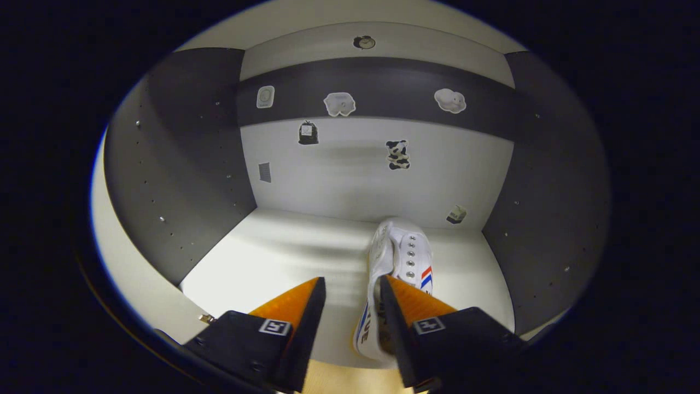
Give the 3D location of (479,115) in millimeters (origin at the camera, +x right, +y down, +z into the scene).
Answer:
(190, -145, 173)

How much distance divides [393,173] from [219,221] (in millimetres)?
317

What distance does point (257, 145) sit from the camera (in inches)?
10.76

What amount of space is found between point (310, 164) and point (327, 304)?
0.235 metres

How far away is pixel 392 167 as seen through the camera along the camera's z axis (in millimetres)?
253

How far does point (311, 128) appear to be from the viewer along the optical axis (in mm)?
242

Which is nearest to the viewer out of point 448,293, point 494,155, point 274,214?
point 448,293

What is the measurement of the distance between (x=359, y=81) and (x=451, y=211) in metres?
0.280

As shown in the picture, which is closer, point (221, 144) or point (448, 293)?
point (448, 293)

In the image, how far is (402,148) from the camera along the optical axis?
234 mm

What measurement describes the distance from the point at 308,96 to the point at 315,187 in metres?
0.175

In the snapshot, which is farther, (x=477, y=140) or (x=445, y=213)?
(x=445, y=213)

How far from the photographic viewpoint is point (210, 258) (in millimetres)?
210

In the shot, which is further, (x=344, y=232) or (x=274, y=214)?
(x=274, y=214)

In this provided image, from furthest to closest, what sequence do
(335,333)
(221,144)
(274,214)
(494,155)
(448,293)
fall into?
(274,214)
(221,144)
(494,155)
(448,293)
(335,333)

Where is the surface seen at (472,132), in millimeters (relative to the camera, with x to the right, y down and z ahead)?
(180, -117, 192)

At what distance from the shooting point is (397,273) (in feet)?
0.482

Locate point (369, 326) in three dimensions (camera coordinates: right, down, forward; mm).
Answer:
(14, 104, 97)

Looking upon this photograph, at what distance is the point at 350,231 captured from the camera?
11.72 inches

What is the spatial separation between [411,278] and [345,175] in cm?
19.6

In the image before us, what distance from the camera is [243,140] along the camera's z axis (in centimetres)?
27.2

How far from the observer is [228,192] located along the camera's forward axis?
0.880ft

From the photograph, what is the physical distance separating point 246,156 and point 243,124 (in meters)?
0.075
